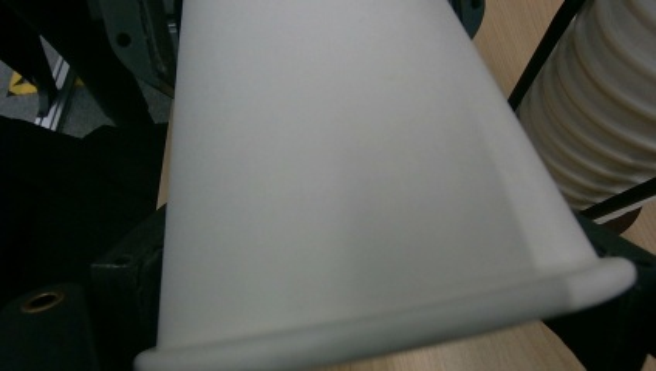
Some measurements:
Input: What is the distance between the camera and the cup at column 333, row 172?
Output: Around 63 millimetres.
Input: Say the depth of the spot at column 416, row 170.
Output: Around 64 millimetres.
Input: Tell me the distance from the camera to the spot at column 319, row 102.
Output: Around 68 millimetres.
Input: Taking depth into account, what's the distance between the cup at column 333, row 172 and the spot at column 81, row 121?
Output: Around 1246 millimetres.
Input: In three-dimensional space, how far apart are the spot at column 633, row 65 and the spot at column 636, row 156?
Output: Around 41 millimetres.
